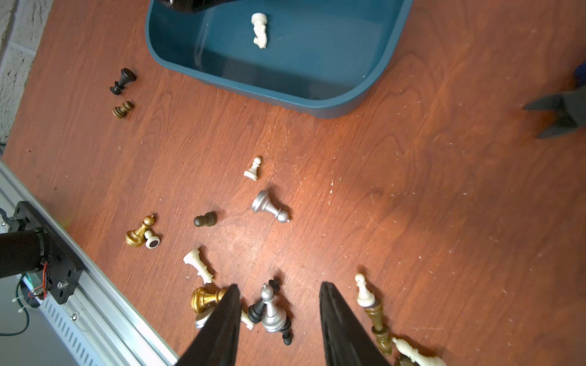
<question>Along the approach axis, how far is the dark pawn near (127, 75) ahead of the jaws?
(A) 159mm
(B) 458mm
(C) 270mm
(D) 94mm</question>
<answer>C</answer>
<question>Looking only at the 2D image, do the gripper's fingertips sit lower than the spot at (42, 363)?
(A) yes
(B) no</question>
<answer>B</answer>
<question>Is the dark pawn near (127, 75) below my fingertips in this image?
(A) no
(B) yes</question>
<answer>A</answer>
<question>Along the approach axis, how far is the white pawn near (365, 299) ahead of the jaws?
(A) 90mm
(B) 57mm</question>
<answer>B</answer>
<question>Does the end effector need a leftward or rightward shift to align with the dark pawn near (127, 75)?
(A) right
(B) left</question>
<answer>B</answer>
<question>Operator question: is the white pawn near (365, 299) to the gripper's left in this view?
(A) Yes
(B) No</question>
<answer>B</answer>
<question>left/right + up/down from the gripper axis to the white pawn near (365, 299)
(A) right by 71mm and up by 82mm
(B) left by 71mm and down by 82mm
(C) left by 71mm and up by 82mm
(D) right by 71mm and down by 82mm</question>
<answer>D</answer>
